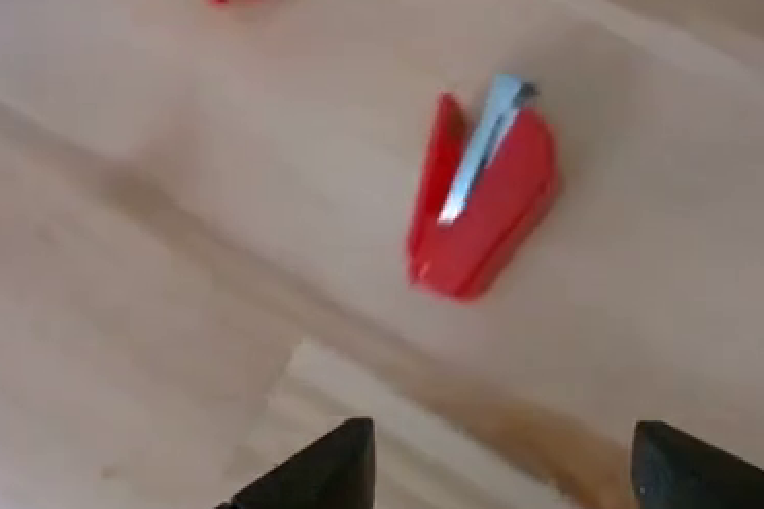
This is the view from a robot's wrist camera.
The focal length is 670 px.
**Question:** What's the forward offset of the stapler from the fingertips along the tool axis (inches)?
**Answer:** 1.3 inches.

**Question:** In the wrist cam view, is the stapler up or down from where the gripper points, and by how much (inches)?
**Answer:** Up 1.6 inches.

